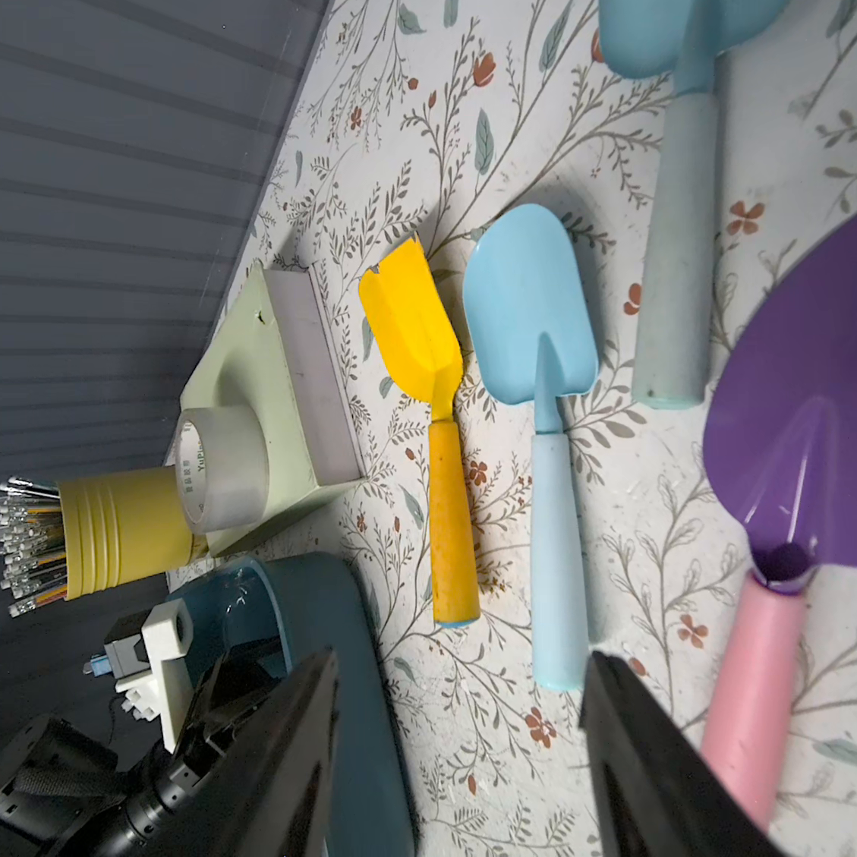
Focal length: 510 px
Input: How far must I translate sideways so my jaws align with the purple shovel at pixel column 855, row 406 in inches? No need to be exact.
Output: Right 4 in
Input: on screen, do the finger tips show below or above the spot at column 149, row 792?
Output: Above
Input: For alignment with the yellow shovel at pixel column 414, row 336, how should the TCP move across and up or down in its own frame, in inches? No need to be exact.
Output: Left 1 in; down 1 in
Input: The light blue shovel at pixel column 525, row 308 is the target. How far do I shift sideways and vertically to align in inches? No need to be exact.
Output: Right 1 in; up 0 in
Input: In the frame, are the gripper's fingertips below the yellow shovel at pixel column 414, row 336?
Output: Yes
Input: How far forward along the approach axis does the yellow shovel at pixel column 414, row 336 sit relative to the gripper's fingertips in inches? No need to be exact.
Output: 9 in
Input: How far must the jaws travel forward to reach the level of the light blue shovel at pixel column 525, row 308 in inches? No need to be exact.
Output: 7 in
